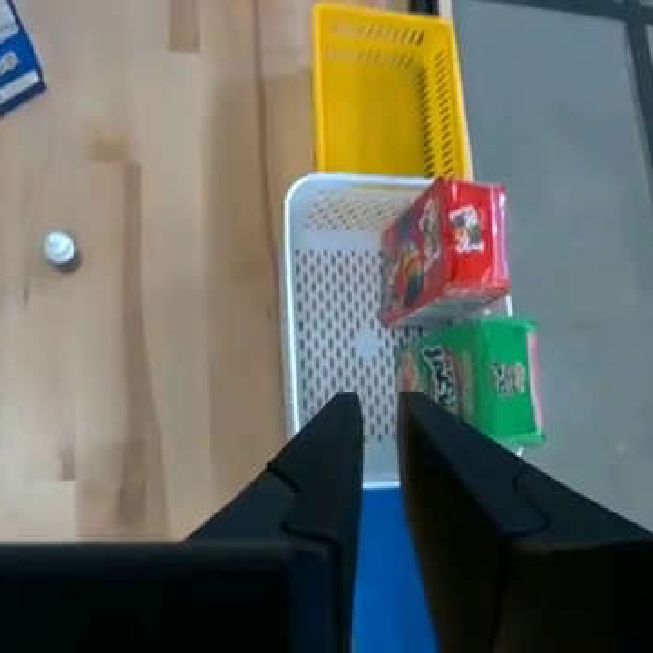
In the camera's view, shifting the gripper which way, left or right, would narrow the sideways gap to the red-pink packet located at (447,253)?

Right

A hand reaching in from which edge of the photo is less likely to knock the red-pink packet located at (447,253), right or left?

Left

